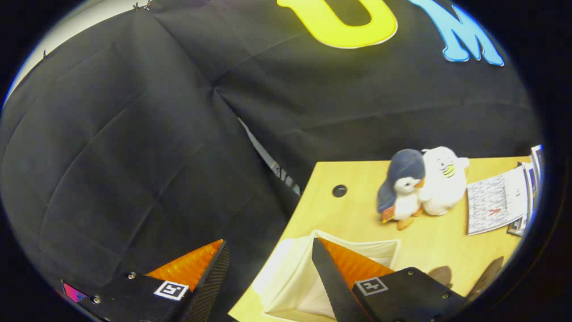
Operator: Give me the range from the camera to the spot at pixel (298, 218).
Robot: The estimated depth of the spot at pixel (298, 218) from the camera is 0.641 m.
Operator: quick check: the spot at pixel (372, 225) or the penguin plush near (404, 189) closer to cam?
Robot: Of the spot at pixel (372, 225) and the penguin plush near (404, 189), the one in front from the camera's view is the penguin plush near (404, 189).
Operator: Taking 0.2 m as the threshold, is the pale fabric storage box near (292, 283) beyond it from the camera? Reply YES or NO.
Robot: YES
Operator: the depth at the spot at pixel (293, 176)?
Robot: From where the picture was taken, the spot at pixel (293, 176) is about 1.156 m away.
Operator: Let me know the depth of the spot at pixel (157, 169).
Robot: Judging by eye, the spot at pixel (157, 169) is 0.608 m from the camera.
